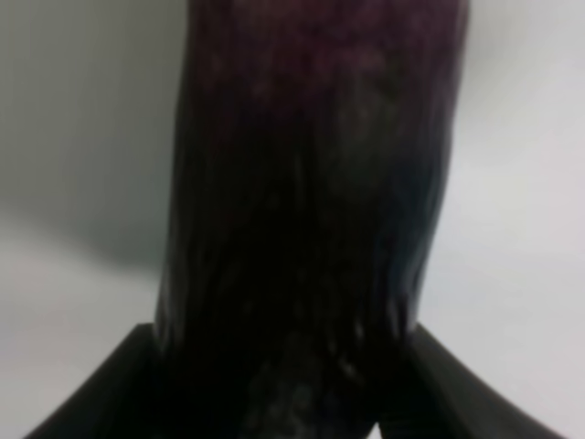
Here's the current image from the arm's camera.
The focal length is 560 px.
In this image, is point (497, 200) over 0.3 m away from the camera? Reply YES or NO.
NO
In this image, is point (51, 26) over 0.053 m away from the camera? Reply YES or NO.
YES
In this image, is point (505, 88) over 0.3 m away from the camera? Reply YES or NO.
NO
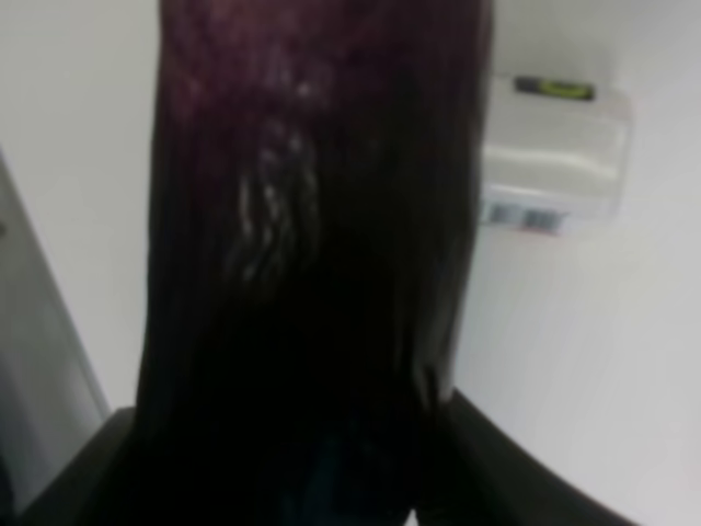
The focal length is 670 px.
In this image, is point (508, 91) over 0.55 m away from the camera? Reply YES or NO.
NO
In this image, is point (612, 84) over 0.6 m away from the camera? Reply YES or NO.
NO
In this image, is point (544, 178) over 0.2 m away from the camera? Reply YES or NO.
YES
